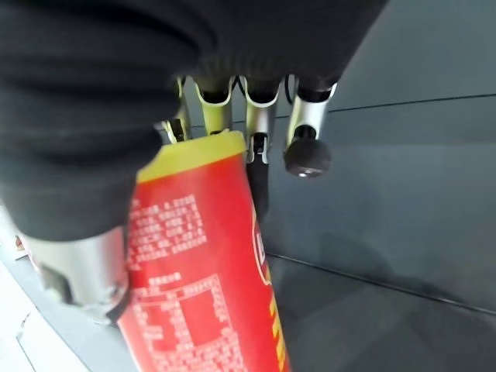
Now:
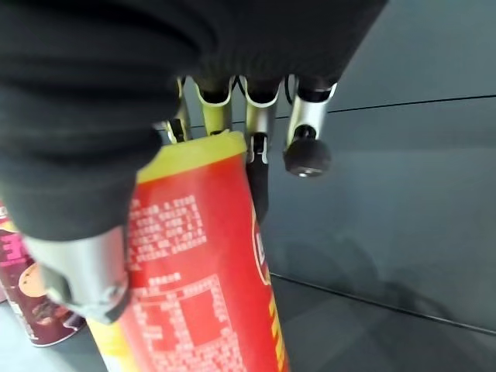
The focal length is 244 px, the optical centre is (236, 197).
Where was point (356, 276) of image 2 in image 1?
[393, 266]
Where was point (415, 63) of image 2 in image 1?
[466, 54]
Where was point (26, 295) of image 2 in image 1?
hidden
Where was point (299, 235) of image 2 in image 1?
[334, 226]
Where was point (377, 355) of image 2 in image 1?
[415, 342]
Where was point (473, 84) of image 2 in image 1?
out of view
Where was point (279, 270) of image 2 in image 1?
[312, 259]
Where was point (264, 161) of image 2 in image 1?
on the gripper
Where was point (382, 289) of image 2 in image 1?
[419, 280]
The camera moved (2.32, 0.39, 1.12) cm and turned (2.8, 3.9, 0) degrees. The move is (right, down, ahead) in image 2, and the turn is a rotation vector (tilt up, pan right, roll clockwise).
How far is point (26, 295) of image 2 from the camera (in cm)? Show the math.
Same point in image 1: hidden, so can't triangulate
Estimated depth ≈ 23.6 cm
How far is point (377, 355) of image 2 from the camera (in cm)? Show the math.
Same point in image 1: (415, 342)
Lens distortion: small
Without the rotation = (415, 342) rotated by (-2.8, -3.9, 0) degrees = (395, 351)
Disparity in x = 395 - 377 = 18 px
Pixels from centre = 395 - 236 = 159 px
Depth = (focal length · move right - pixels from centre · move ahead) / disparity = (244 · 2.32 - 159 · 1.12) / 18 = (566.08 - 178.08) / 18 = 388 / 18 = 21.6 cm
